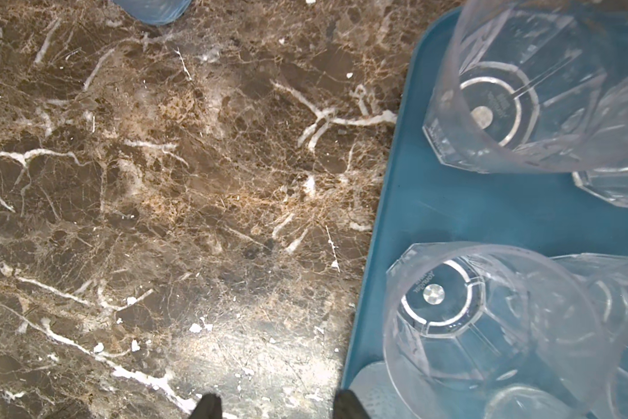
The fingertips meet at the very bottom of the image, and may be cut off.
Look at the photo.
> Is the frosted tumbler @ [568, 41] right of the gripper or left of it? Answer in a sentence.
Relative to the gripper, the frosted tumbler @ [568, 41] is on the right.
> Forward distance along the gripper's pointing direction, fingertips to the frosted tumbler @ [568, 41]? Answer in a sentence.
The axial distance from the jaws to the frosted tumbler @ [568, 41] is 0.113 m.
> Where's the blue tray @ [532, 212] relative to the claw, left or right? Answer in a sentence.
To center on the blue tray, the arm must translate right.
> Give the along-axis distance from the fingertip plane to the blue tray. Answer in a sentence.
The approach depth from the fingertips to the blue tray is about 0.121 m.
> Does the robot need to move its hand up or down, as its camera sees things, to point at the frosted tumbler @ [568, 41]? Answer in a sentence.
In the camera picture, the jaws need to travel toward the frosted tumbler @ [568, 41] by going up.
